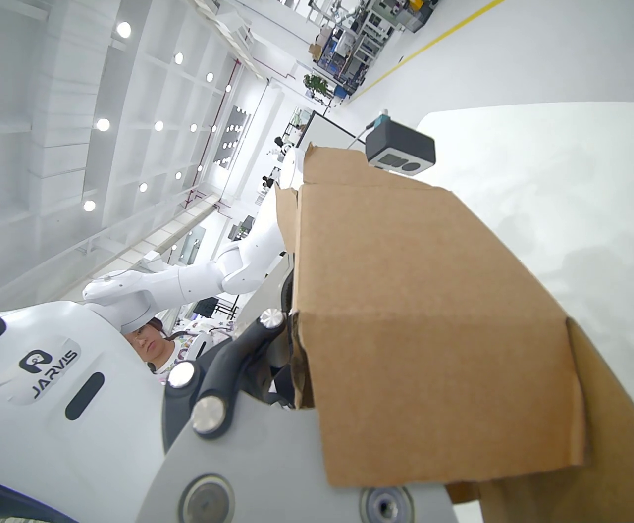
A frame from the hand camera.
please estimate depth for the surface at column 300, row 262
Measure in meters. 0.076 m.
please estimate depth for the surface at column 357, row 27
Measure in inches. 136.0 in.
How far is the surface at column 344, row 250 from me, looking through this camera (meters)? 0.083 m.
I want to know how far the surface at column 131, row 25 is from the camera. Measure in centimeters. 305.9 cm.
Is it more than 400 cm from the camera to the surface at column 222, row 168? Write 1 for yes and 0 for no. 1
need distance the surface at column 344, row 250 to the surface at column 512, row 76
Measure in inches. 64.7 in.
